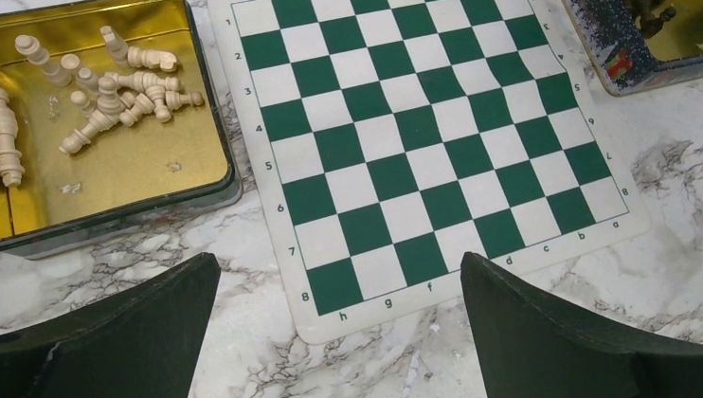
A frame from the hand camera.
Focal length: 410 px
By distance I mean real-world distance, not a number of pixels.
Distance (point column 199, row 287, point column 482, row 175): 0.291 m
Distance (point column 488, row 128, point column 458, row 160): 0.046 m
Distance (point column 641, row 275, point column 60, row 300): 0.476 m
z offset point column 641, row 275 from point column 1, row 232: 0.059 m
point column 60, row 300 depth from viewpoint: 0.301 m
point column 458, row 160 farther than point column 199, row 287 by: 0.235 m
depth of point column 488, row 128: 0.379 m
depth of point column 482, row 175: 0.365 m
